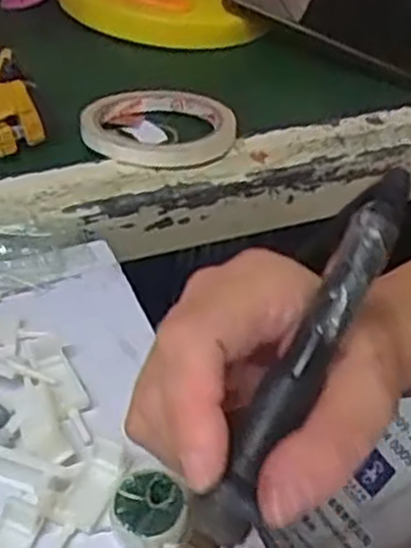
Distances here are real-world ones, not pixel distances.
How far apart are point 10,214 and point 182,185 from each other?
0.347 ft

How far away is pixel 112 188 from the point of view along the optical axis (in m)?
0.48

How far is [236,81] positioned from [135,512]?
41.8cm

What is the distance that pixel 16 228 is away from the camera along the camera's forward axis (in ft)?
1.43

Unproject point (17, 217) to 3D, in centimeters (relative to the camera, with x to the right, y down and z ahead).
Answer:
(-10.6, -3.2, 44.2)

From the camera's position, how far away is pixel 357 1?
69.9 cm

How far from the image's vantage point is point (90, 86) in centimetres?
64.3

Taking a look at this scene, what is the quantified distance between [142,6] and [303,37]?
0.13 meters

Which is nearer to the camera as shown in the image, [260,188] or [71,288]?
[71,288]

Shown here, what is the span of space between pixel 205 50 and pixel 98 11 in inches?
3.43

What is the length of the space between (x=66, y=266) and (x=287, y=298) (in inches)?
8.50

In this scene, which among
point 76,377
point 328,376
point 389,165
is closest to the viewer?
point 328,376

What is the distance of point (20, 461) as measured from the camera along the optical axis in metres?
0.33

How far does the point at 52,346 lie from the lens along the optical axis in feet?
1.28

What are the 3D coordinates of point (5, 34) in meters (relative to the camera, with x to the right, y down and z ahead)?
(-0.163, -0.193, 0.654)

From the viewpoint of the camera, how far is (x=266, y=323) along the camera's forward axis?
0.804 ft

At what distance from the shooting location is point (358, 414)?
9.26 inches

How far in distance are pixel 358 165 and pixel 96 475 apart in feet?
0.94

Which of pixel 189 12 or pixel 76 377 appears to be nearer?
pixel 76 377

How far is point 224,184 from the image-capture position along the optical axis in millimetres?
492

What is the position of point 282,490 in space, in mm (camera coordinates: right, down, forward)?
(21, 60, 217)

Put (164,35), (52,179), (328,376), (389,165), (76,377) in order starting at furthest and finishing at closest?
1. (164,35)
2. (389,165)
3. (52,179)
4. (76,377)
5. (328,376)

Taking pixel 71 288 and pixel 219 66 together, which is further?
pixel 219 66
